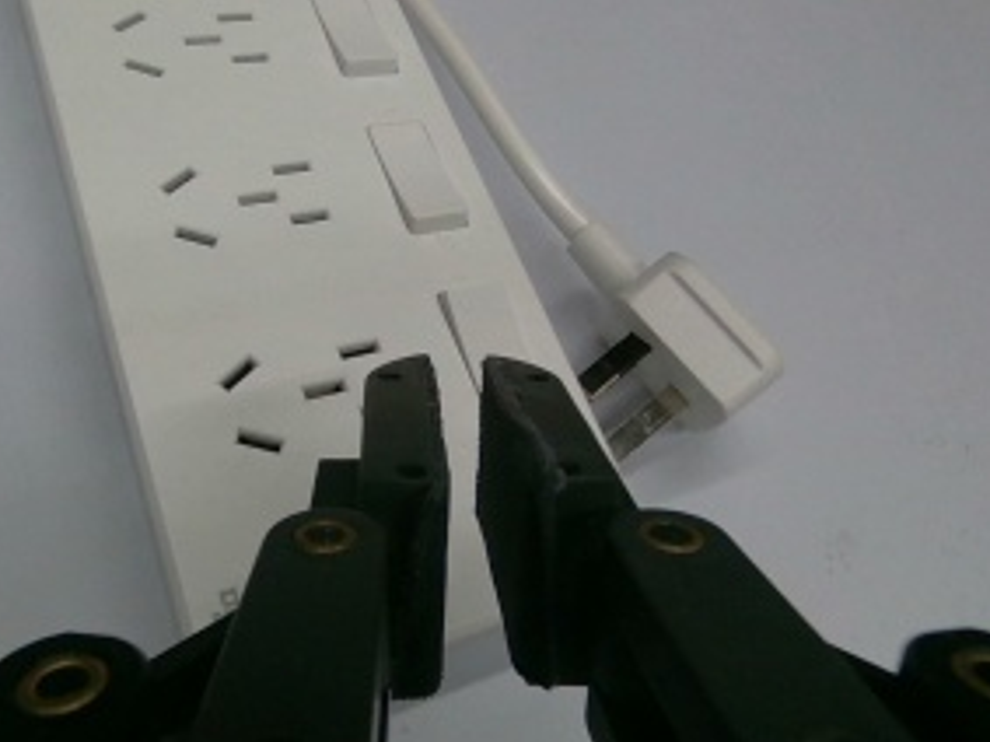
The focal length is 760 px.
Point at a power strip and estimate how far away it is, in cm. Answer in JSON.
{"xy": [299, 250], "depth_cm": 15.3}
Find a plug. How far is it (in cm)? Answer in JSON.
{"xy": [697, 355], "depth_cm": 15.7}
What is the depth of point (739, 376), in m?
0.155
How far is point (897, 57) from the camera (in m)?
0.275
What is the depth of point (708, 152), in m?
0.230
